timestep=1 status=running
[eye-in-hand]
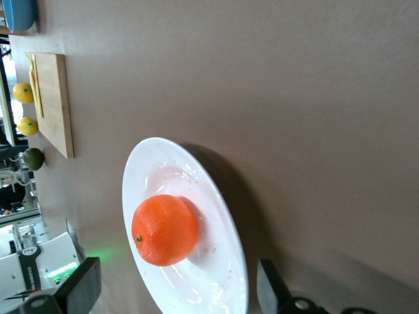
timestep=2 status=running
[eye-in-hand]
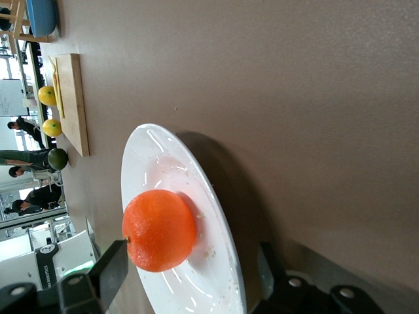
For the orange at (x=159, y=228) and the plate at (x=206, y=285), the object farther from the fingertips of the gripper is the plate.
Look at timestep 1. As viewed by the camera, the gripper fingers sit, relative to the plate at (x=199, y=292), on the left.
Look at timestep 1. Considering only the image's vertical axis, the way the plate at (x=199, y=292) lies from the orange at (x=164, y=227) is down.
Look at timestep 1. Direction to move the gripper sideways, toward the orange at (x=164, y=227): left.
